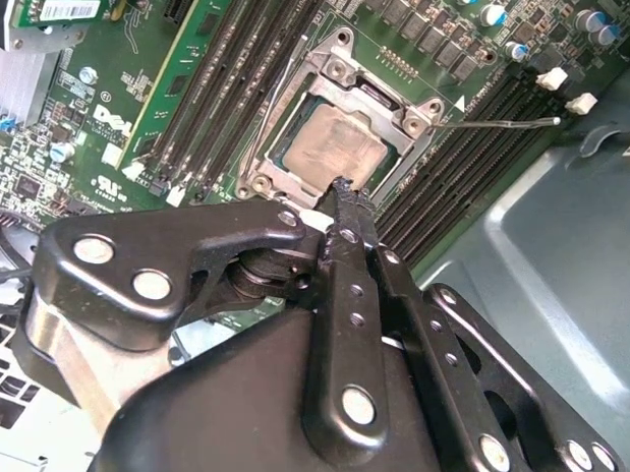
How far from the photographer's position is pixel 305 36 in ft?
0.600

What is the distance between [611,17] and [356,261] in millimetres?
173

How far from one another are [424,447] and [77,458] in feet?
0.734

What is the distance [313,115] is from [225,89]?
44mm

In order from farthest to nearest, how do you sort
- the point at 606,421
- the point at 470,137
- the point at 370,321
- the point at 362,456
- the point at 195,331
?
the point at 195,331 > the point at 470,137 > the point at 606,421 > the point at 370,321 > the point at 362,456

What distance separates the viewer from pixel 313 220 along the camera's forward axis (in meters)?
0.132

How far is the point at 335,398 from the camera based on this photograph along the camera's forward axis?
0.061 m

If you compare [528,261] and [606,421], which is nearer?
[606,421]

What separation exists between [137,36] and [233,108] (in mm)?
53

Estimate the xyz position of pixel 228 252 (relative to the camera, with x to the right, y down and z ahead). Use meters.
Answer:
(-0.020, 0.004, 0.094)

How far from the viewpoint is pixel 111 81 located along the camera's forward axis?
0.641 feet

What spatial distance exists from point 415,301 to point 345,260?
0.069 ft

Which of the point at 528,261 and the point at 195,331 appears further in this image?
the point at 195,331

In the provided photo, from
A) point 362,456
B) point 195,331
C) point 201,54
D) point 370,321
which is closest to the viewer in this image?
point 362,456

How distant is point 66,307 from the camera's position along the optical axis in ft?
0.212

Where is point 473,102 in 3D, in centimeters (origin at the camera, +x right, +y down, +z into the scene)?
(7.8, -6.6, 19.8)

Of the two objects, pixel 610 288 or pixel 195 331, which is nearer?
pixel 610 288

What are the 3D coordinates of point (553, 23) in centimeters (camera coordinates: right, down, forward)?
(10.8, -9.6, 18.0)

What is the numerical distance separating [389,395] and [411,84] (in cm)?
16.0

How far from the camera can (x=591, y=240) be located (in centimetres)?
16.6

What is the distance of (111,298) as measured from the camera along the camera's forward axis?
62mm

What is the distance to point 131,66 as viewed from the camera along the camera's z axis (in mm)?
192

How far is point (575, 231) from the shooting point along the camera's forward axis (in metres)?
0.176
